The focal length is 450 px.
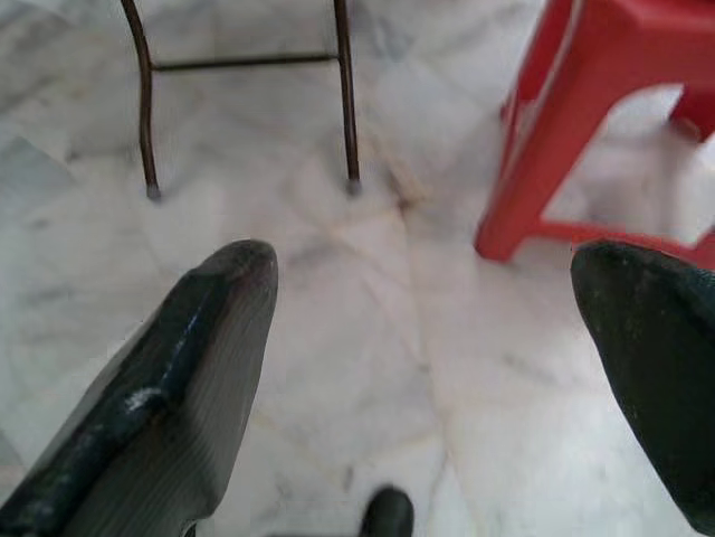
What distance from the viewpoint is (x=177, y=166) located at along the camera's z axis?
0.94 meters

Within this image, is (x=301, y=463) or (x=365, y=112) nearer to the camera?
(x=301, y=463)

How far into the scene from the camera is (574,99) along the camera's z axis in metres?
0.47

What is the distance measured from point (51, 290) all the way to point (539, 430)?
0.92 metres

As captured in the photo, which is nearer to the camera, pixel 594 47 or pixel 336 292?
pixel 594 47

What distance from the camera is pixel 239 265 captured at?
0.08m

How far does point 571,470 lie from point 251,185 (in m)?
0.74

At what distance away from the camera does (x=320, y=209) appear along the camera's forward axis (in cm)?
87.6

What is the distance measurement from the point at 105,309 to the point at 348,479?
0.55 meters

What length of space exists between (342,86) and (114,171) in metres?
0.52

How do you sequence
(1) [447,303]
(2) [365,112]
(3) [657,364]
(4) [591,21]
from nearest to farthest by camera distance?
(3) [657,364], (4) [591,21], (1) [447,303], (2) [365,112]

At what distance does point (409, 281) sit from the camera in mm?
809

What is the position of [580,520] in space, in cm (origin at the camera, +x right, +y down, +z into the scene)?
(31.6, 36.1, 63.1)

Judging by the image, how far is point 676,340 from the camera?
69mm

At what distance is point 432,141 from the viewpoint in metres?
0.89

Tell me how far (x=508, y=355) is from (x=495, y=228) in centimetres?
20.8

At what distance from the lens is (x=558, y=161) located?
56.4cm

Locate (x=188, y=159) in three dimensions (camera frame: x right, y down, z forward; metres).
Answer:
(-0.346, -0.214, 0.942)

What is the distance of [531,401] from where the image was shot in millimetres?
703

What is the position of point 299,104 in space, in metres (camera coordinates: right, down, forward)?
(-0.115, -0.331, 0.950)

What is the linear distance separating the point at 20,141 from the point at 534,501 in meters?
1.24

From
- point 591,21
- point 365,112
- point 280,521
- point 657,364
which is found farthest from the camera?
point 365,112

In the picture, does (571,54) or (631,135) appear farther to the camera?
(631,135)
